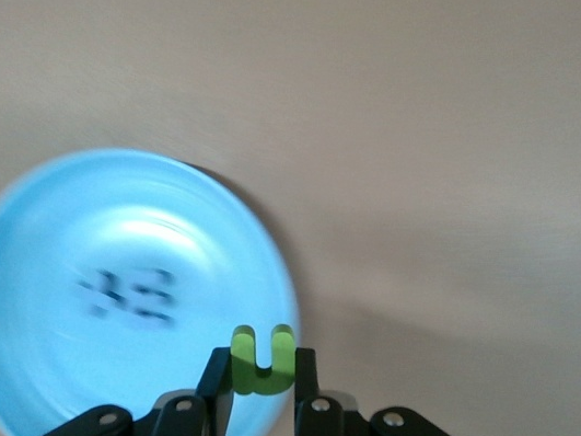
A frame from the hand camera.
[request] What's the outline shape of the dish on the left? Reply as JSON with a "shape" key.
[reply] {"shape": "round"}
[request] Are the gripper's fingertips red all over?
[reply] No, the fingertips are green.
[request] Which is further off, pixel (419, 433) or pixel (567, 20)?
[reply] pixel (567, 20)
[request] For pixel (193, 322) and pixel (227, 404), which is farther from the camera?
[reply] pixel (193, 322)
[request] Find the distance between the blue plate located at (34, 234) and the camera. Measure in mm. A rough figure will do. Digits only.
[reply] 252
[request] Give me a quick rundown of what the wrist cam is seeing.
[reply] A round, shiny dish with dark markings on it sits on a plain greyish-beige surface, partly cut off at the left edge. The gripper comes in from the bottom, with black linkages and green fingertips. The rest of the surface in view looks empty.
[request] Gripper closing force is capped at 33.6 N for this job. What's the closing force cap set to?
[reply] 33.6 N
